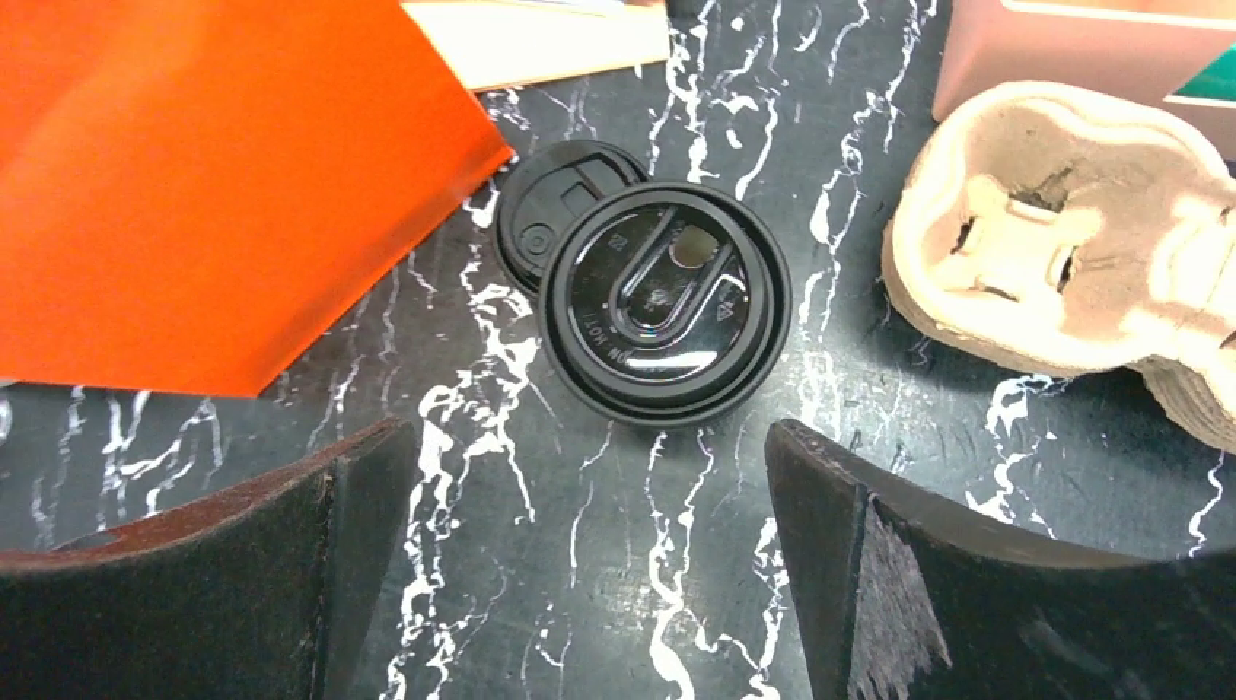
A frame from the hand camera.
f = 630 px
Prompt: For a 4 centimetres opening, is the black lid near [666, 295] narrow enough?
Response: nope

